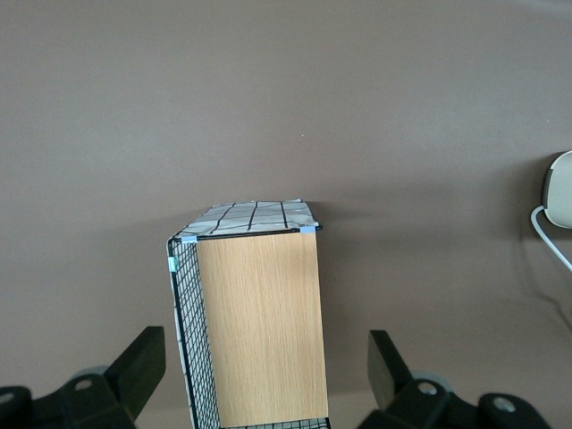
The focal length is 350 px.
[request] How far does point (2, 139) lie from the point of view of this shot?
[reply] Looks like 473 millimeters.
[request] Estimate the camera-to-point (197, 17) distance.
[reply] I'd say 520 millimeters.
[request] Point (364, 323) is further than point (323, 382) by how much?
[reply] Point (364, 323) sits 186 millimeters further back.
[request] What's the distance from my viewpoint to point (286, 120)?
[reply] Estimated at 546 millimeters.
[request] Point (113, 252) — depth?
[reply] Approximately 567 millimeters.
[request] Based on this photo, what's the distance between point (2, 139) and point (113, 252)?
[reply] Roughly 215 millimeters in a straight line.
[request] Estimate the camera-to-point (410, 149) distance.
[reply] Estimated at 558 millimeters.
